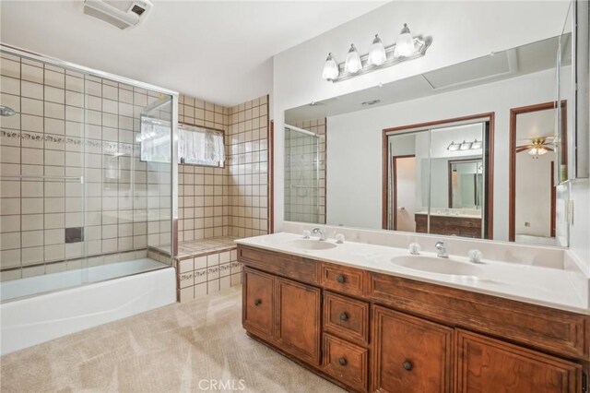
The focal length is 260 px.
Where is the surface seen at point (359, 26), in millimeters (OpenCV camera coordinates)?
(476, -1265, 1969)

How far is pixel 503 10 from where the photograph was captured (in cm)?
142

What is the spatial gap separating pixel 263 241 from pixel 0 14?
2454 millimetres

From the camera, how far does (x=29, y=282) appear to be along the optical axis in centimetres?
236

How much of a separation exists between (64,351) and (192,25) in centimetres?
259

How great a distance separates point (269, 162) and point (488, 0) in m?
2.37

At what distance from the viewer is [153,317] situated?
2.45 m

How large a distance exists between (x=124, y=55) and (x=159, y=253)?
202 cm

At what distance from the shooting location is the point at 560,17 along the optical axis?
1290 millimetres

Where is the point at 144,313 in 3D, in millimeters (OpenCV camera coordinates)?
(-1447, 1119, 2541)

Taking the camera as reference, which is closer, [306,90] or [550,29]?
[550,29]

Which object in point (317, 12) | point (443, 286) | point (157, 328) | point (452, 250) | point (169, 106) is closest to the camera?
point (443, 286)

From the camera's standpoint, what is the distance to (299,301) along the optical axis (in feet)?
5.59

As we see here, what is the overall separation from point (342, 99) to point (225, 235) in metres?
2.72

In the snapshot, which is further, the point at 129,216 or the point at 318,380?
the point at 129,216

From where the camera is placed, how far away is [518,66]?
141 centimetres

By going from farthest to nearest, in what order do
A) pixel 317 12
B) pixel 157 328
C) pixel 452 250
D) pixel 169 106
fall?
1. pixel 169 106
2. pixel 157 328
3. pixel 317 12
4. pixel 452 250

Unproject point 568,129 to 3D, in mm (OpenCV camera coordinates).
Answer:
(1215, -297, 1177)

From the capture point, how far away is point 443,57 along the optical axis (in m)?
1.62

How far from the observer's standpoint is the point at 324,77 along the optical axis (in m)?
2.05

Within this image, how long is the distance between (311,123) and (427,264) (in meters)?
1.43

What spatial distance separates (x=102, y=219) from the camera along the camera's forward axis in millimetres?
2844
